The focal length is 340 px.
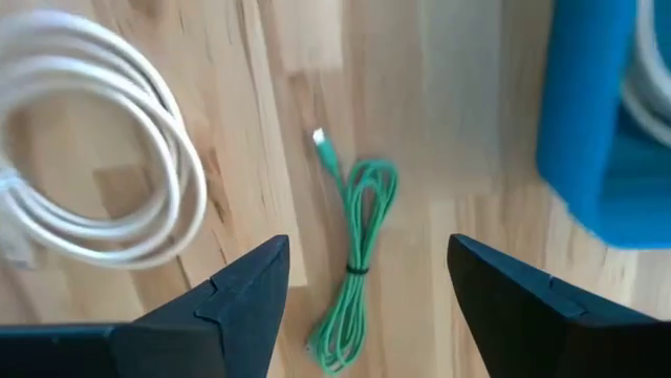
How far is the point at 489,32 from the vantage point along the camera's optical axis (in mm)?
185

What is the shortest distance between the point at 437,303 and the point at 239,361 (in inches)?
7.85

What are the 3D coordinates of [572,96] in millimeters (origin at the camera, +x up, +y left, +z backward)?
(43, -108, -159)

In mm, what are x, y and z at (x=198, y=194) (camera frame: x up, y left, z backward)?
(-4, 92, -218)

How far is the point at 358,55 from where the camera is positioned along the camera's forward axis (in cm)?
19.2

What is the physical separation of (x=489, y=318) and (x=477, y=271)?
0.038 feet

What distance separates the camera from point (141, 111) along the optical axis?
189 millimetres

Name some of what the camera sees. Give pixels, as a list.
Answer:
- small green cable (356,244)

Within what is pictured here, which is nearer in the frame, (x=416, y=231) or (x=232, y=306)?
(x=232, y=306)

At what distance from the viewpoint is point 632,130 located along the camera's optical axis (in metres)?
0.194

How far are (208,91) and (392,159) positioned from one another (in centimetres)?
11.8

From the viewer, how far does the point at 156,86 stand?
198 mm

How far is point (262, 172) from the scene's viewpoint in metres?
0.216

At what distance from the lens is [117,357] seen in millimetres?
35

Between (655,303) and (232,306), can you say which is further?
(655,303)

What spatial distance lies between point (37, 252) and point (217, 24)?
0.211 meters

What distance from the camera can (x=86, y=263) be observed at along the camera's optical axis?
244mm

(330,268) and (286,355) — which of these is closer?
(330,268)
